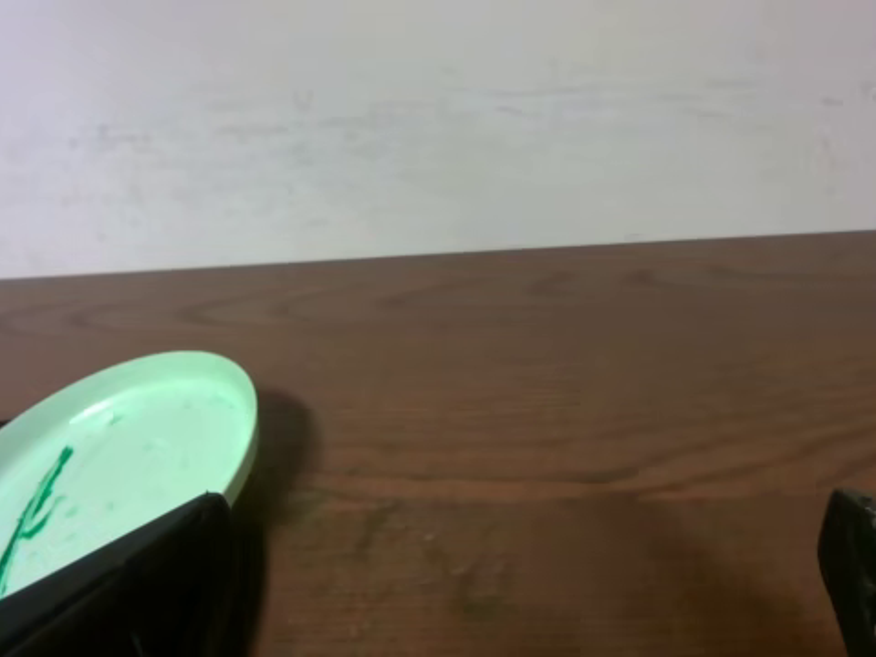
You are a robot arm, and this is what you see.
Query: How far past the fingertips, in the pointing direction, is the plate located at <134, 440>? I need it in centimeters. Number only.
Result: 21.6
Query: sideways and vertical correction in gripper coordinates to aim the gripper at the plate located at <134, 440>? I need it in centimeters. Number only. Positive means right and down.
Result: [-22.9, 13.6]
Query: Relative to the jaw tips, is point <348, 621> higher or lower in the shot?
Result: lower
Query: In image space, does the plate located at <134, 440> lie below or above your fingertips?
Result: above
